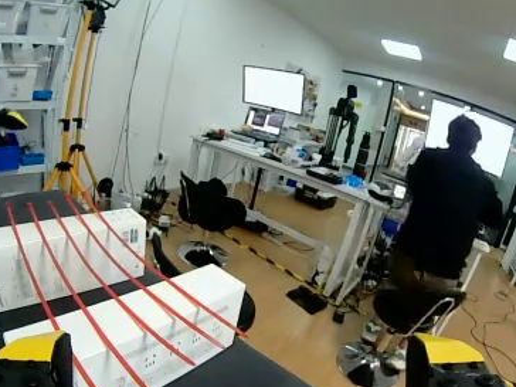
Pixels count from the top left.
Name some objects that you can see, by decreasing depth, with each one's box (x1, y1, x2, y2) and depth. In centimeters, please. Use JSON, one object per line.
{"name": "white computer monitor", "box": [242, 65, 306, 115], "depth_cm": 239.2}
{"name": "black office chair", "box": [179, 173, 247, 267], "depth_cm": 193.2}
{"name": "white desk", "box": [187, 136, 390, 305], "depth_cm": 164.2}
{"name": "white storage bin", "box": [27, 3, 69, 37], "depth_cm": 126.7}

